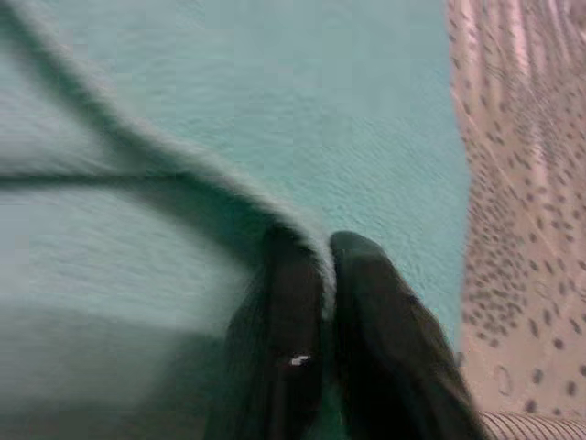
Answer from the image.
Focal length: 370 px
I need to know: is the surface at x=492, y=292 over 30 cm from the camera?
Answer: no
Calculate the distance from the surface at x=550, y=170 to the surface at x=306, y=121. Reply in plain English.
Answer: The Euclidean distance from the surface at x=550, y=170 to the surface at x=306, y=121 measures 20.9 cm.
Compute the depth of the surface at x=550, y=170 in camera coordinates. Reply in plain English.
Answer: The surface at x=550, y=170 has a depth from the camera of 24.3 cm.
